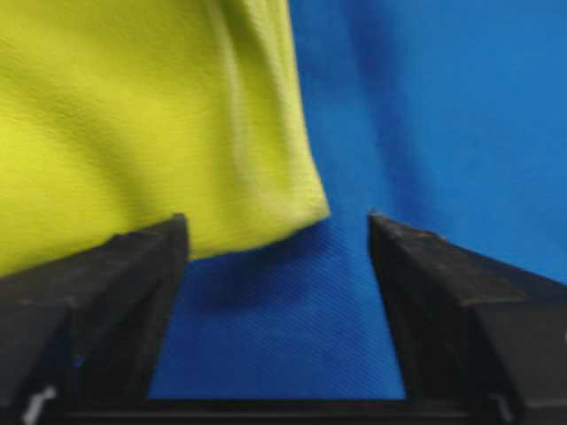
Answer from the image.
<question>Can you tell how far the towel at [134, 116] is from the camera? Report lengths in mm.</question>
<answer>175</answer>
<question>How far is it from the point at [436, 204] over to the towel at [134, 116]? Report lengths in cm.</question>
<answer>10.2</answer>
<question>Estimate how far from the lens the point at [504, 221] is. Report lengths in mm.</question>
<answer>185</answer>
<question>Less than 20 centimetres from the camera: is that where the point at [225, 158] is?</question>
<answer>Yes</answer>
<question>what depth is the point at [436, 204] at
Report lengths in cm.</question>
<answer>18.7</answer>
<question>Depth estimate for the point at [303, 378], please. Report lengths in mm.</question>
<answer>178</answer>
